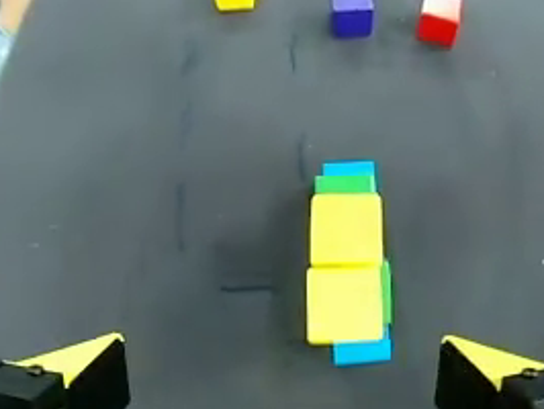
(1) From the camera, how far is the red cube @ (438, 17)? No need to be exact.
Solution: It's about 289 mm away.
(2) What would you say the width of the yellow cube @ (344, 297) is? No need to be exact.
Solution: Around 30 mm, I'd say.
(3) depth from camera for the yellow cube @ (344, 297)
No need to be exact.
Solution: 169 mm.
